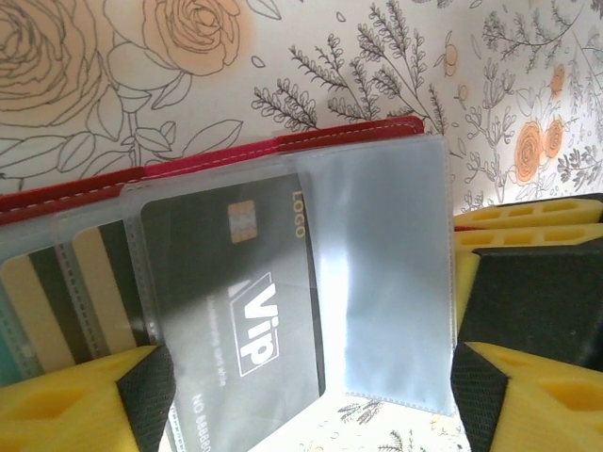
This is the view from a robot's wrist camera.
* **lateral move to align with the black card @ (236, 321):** left by 2.1 cm
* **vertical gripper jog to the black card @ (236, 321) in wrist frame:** up by 0.1 cm
